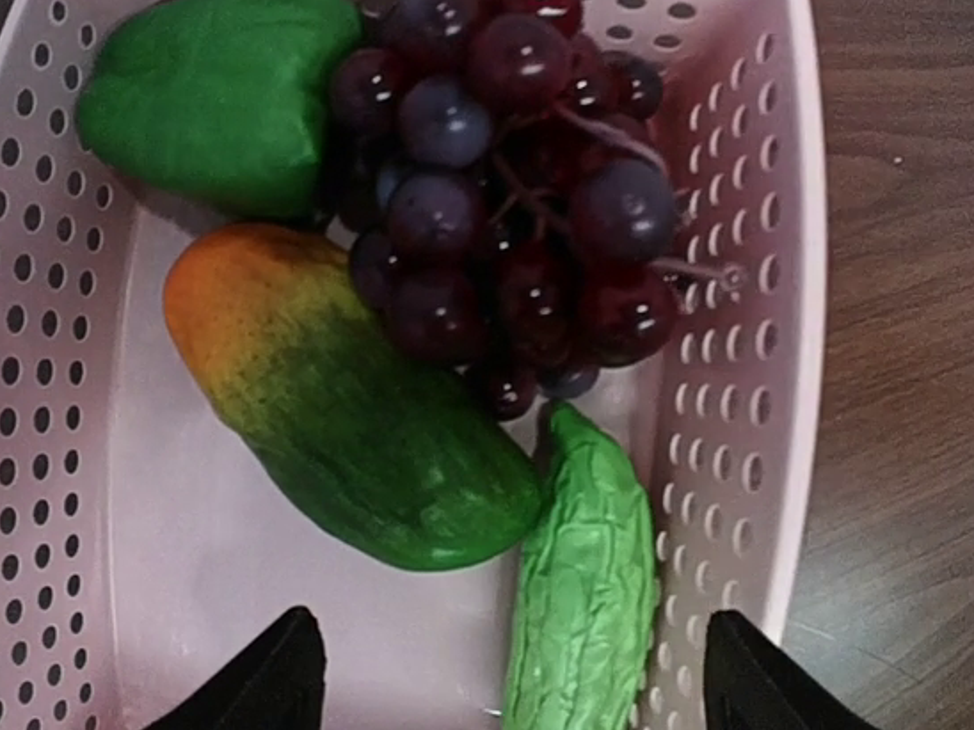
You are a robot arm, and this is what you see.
Tapping the pink basket near (743, 334) on its left edge sends it which way, away from the centre or toward the centre of the image?
Away from the centre.
If the pink basket near (743, 334) were pushed directly away from the centre of the photo, which way would it move in the image, left or right?
Right.
Which direction, right or left, in the image should the green pepper near (217, 87) be carried to place it onto the bumpy green gourd?
Right.
Which side of the frame, right or left, would you cut away to lose the green-orange mango while keeping the bumpy green gourd?
Left.
